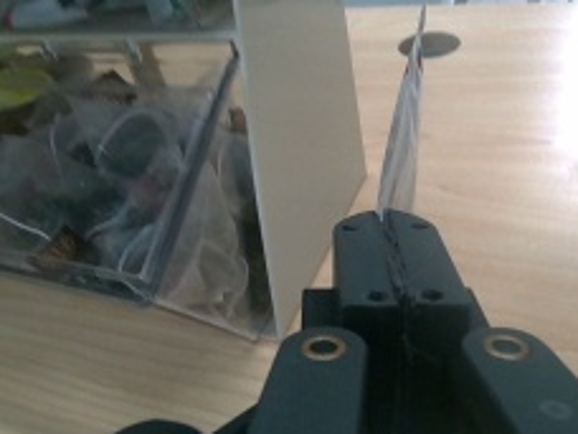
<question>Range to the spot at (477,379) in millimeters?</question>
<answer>64 mm</answer>
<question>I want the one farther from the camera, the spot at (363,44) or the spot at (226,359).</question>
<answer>the spot at (363,44)</answer>
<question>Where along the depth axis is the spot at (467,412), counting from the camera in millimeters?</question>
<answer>69 mm</answer>
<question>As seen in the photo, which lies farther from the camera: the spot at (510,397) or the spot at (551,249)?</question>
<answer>the spot at (551,249)</answer>
